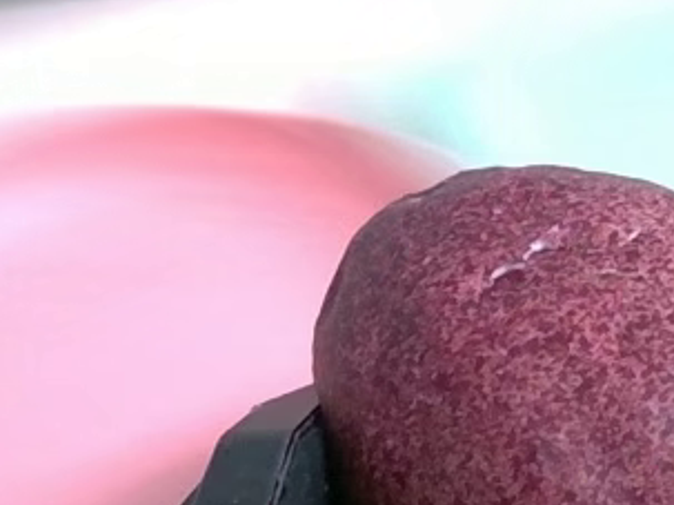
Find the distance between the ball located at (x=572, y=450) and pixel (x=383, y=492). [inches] 0.7
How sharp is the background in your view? Very blurry and overexposed
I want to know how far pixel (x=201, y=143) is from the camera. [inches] 10.2
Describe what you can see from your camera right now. A rounded, dark reddish-purple object with a mottled surface and a few pale scuffs fills the lower right, next to a black piece that is probably part of the gripper. Behind it is a large blurred pink shape, with bright white and pale turquoise areas above.
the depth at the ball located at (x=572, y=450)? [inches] 2.7
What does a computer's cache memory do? It keeps frequently used data close to the processor so it can be reached faster.
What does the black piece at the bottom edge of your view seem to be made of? Hard plastic or rubber
